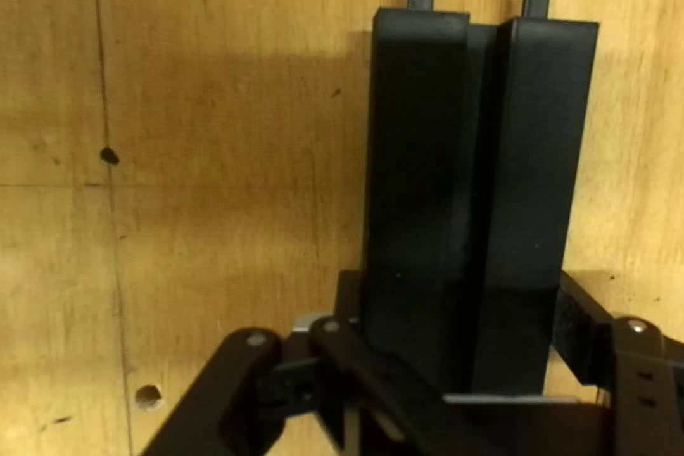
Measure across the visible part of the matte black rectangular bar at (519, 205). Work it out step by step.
Physical size ≈ 2.6 cm
Opposite edges: (489, 202), (570, 210)
Size in pixels = sqrt((570 - 489)^2 + (210 - 202)^2) = 81 px
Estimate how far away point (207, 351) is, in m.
0.175
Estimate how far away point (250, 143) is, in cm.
16.3
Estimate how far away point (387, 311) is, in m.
0.146
